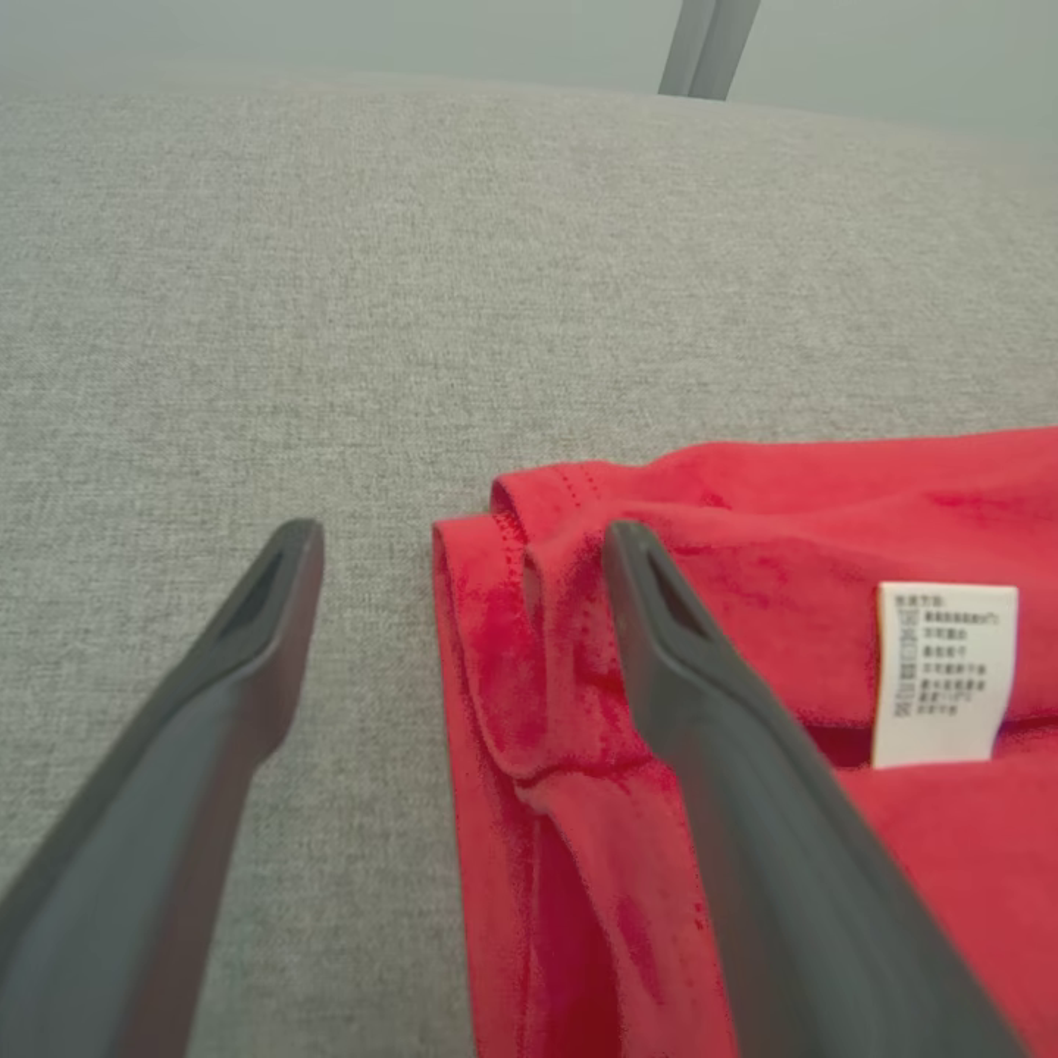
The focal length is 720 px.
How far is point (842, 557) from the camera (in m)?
0.12
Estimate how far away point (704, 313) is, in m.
0.22
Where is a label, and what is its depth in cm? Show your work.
Pixel: (947, 622)
Endpoints: (942, 761), (949, 583)
Size in the image = √((949 - 942)² + (761 - 583)²) = 178 px
Actual size ≈ 3.2 cm
Depth = focal length × actual size / size in the image = 720 × 3.2 / 178 = 12.9 cm
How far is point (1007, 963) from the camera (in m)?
0.10
